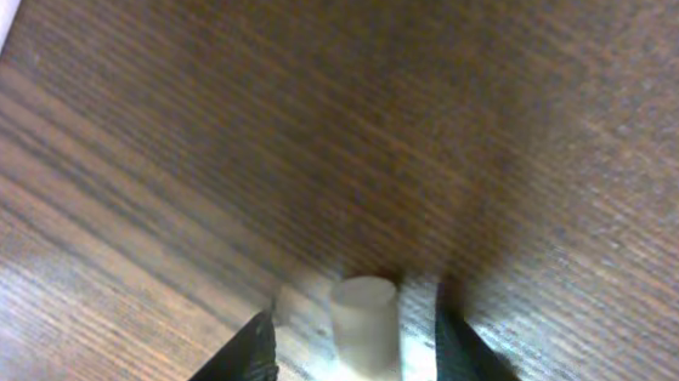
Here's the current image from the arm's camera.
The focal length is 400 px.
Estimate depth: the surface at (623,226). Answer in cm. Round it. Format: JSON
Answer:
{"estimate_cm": 9}
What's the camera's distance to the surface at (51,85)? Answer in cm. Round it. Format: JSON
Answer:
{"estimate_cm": 10}
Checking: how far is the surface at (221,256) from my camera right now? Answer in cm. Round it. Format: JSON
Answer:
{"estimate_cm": 10}
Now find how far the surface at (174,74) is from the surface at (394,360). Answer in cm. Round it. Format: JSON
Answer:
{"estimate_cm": 9}
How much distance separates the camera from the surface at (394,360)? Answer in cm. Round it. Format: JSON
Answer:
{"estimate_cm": 10}
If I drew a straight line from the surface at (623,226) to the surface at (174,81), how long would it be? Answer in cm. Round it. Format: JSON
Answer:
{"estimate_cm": 11}
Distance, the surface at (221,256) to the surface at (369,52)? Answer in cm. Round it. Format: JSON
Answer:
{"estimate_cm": 6}
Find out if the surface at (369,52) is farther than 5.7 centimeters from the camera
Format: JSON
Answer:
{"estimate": true}
